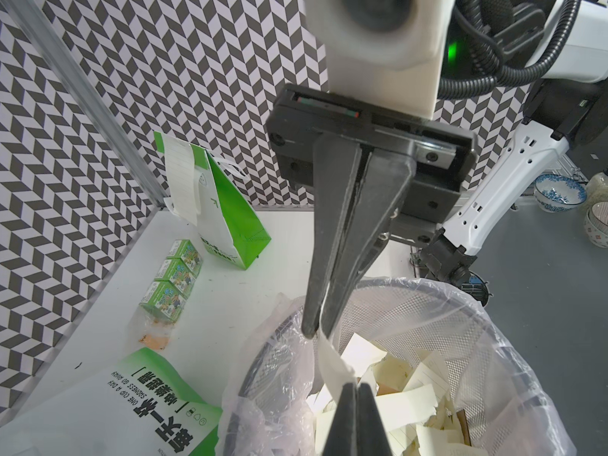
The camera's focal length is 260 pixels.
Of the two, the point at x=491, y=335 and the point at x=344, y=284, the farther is the point at x=491, y=335.
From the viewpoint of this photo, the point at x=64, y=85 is 59.5cm away.
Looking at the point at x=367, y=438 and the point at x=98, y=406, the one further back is the point at x=98, y=406.
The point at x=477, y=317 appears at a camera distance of 19.8cm.
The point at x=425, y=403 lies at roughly 23.6cm from the camera.
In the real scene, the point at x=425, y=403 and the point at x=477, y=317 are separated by 10.6cm, point to point.
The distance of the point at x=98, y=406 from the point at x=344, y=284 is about 39.3cm.
